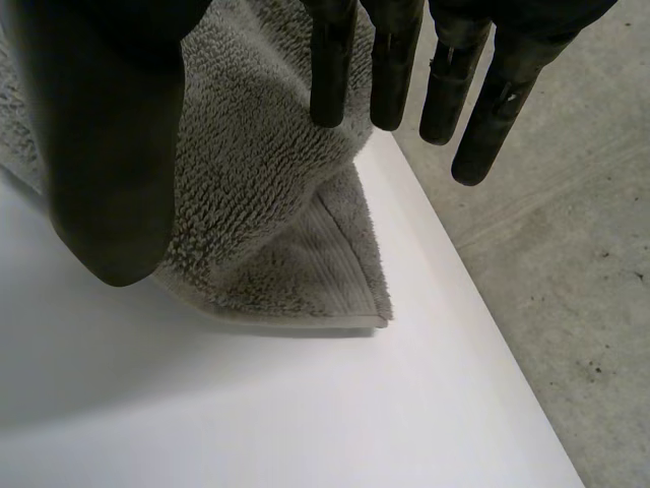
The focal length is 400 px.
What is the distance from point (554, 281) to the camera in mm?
502

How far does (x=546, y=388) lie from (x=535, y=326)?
7.5cm

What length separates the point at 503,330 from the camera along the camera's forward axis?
0.526 metres

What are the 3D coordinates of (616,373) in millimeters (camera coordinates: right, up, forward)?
(337, -152, 452)

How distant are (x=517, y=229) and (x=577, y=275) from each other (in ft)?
0.296

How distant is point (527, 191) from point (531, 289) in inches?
5.11

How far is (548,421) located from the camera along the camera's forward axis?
48.2 cm

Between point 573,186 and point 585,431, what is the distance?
294 millimetres

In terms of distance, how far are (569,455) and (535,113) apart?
432 millimetres

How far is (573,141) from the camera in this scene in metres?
0.510

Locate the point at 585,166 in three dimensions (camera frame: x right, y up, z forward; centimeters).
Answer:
(33.1, 9.3, 49.8)

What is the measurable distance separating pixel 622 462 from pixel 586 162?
1.143 ft

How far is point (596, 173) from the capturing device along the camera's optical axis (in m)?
0.490

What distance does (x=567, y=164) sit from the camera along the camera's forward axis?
1.674 feet

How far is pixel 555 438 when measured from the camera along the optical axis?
1.534 feet

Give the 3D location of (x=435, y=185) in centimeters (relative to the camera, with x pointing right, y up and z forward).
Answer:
(17.4, 8.4, 61.1)

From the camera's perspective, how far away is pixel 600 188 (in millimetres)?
485

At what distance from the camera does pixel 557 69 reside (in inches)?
20.89
